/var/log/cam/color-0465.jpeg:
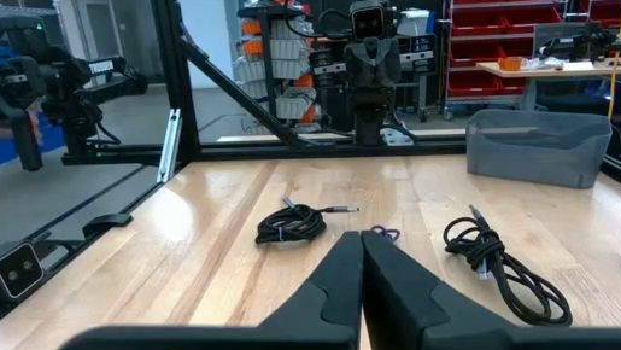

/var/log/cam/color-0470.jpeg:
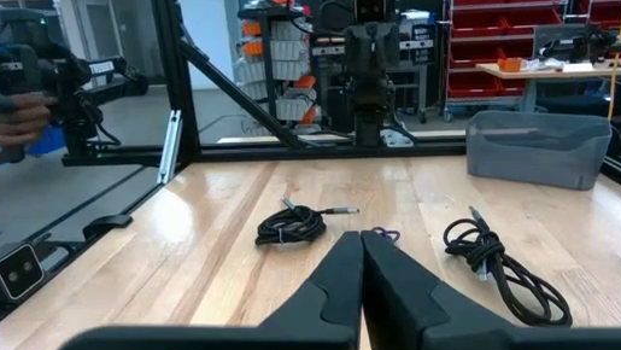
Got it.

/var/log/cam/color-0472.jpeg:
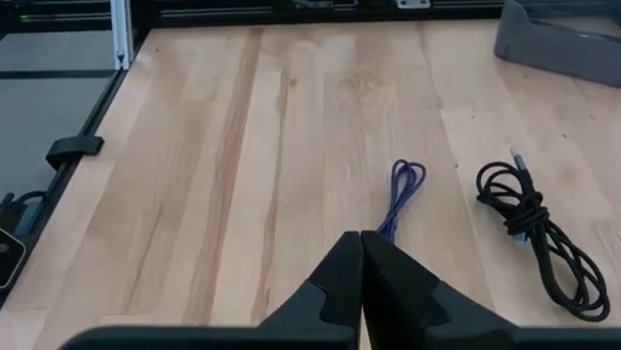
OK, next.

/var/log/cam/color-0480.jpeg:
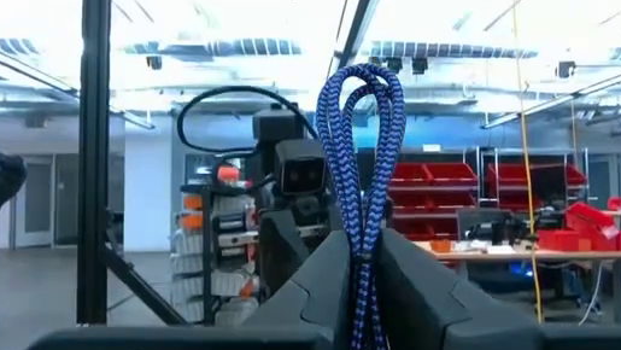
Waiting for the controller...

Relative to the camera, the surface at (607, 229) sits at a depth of 2396 millimeters.
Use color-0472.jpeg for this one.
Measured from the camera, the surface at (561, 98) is 458 millimeters away.
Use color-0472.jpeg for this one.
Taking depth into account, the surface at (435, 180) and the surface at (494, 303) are 131 millimeters apart.
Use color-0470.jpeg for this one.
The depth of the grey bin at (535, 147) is 538 millimeters.
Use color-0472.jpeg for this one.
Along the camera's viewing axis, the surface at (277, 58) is 541 millimeters out.
